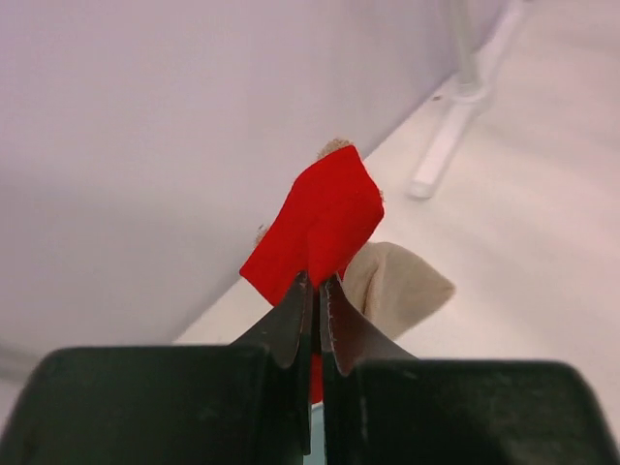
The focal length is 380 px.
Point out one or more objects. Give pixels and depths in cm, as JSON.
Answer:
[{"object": "sock", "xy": [325, 213], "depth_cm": 12.4}]

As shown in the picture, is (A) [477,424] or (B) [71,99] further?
(B) [71,99]

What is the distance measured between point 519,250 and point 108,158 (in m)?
0.478

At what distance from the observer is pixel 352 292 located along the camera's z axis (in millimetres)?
171

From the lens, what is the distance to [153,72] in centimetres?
39.5

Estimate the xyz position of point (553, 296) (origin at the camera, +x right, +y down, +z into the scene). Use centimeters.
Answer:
(24.9, 6.7, 39.1)

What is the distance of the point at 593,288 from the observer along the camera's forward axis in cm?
37.8

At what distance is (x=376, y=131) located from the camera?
599mm

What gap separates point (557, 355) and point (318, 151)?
15.30 inches

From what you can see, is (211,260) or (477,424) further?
(211,260)

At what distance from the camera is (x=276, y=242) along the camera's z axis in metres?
0.143

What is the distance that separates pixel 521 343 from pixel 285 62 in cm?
41.4

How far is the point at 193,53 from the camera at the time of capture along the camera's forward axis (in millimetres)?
404

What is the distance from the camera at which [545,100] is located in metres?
0.512

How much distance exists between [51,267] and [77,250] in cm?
3.7

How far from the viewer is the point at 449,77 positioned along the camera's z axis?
610mm

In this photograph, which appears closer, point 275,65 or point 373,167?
point 275,65

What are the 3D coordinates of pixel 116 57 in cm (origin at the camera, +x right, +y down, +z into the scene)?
(-19.7, -17.4, 37.1)
